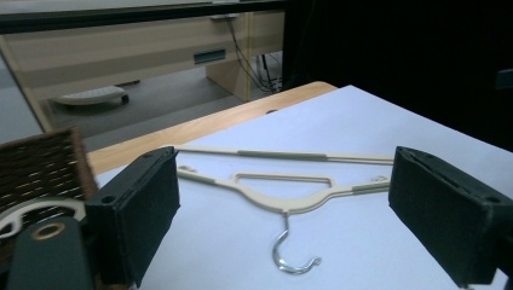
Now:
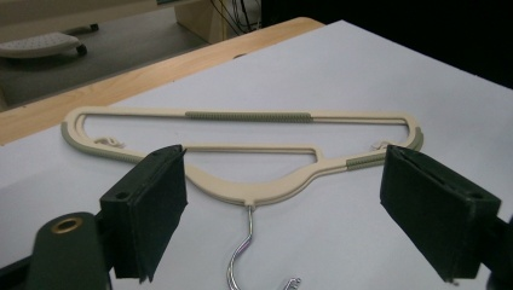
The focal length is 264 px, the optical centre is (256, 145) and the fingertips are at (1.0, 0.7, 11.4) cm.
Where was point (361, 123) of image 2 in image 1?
[364, 163]
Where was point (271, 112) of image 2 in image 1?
[298, 153]
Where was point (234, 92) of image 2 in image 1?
[270, 138]
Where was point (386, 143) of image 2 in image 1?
[382, 177]
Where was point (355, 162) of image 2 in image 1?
[359, 188]
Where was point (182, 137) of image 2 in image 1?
[235, 167]
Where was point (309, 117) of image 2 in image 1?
[325, 157]
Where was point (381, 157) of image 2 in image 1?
[379, 186]
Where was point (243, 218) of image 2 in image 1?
[281, 221]
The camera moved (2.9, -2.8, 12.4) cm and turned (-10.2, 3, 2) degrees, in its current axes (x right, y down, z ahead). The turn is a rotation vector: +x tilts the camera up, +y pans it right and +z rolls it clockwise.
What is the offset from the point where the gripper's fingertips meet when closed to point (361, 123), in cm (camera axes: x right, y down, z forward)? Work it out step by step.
Match in image 1: (364, 163)
Lens distortion: small, but there's too little parallax to triangulate reliably
Depth ~ 32.7 cm
Right of the camera = (x - centre x) * depth / focal length = (361 - 256) * 32.7 / 264 = 13.0 cm
Down from the camera = (y - centre y) * depth / focal length = (123 - 145) * 32.7 / 264 = -2.7 cm
From the fingertips = (right, down, depth) - fingertips = (13.0, -2.7, 32.7) - (1.0, 0.7, 11.4) = (12.0, -3.4, 21.3) cm
If I closed now, would that point be between the fingertips? no
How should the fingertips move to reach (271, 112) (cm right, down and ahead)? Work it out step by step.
Match in image 1: (298, 153)
Lens distortion: small
Corrected for the turn = (298, 153) rotated by (10.2, -3, -2) degrees = (284, 105)
Shift in x = 284 - 271 = 13 px
Pixels from centre = 284 - 256 = 28 px
Depth = (focal length * move right - pixels from centre * move ahead) / shift = (264 * 2.9 - 28 * 12.4) / 13 = (765.6 - 347.2) / 13 = 418.4 / 13 = 32.2 cm
Right of the camera = (x - centre x) * depth / focal length = (271 - 256) * 32.2 / 264 = 1.8 cm
Down from the camera = (y - centre y) * depth / focal length = (112 - 145) * 32.2 / 264 = -4.0 cm
From the fingertips = (right, down, depth) - fingertips = (1.8, -4.0, 32.2) - (1.0, 0.7, 11.4) = (0.8, -4.7, 20.8) cm
If I closed now, would that point be between the fingertips? no
